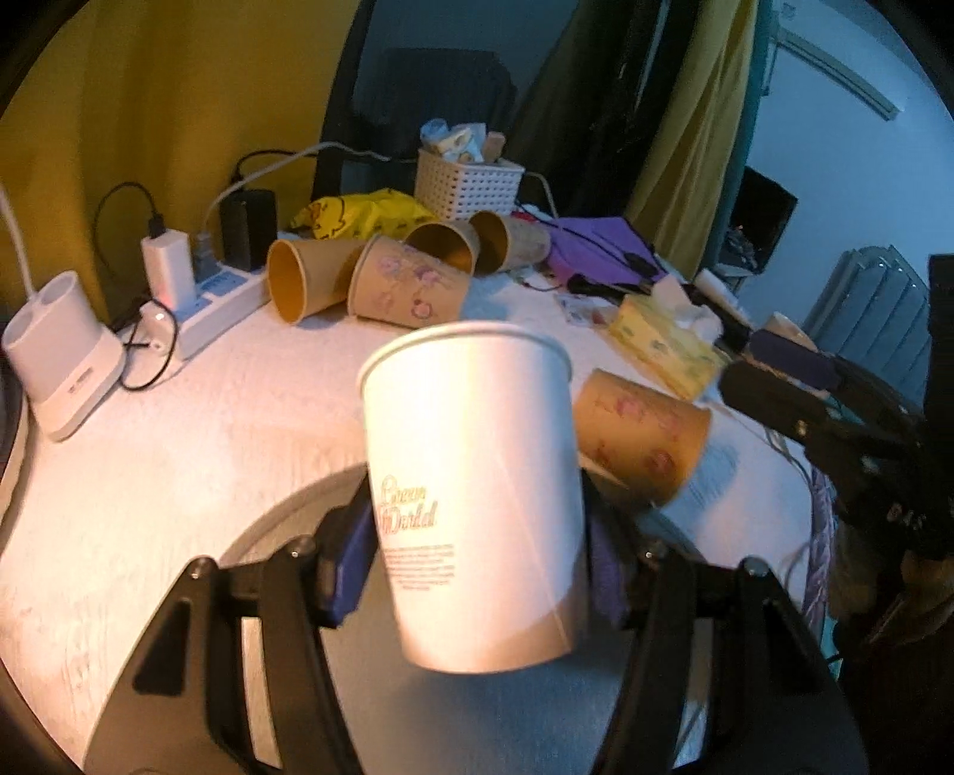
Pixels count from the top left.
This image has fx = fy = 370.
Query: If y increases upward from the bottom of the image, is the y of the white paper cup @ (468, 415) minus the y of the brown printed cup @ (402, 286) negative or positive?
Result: Negative.
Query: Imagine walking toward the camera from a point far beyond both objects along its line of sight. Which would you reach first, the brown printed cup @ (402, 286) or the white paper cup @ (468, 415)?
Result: The brown printed cup.
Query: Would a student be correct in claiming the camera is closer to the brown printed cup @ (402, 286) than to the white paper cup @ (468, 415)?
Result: No.
